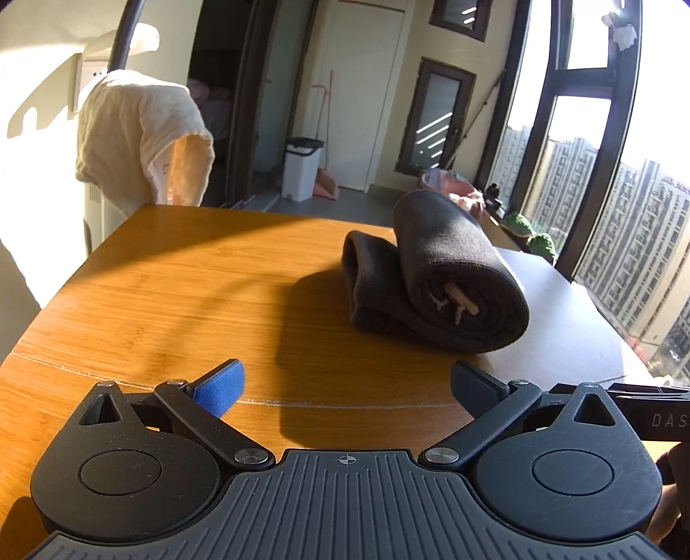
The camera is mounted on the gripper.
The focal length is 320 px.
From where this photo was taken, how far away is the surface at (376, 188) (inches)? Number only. 99.4
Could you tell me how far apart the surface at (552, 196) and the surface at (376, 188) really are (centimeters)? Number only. 140.9
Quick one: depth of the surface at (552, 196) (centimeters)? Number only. 148.6
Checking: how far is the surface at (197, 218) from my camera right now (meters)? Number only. 0.339
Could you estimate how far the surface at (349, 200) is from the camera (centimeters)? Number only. 226.5
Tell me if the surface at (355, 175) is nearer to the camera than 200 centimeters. no
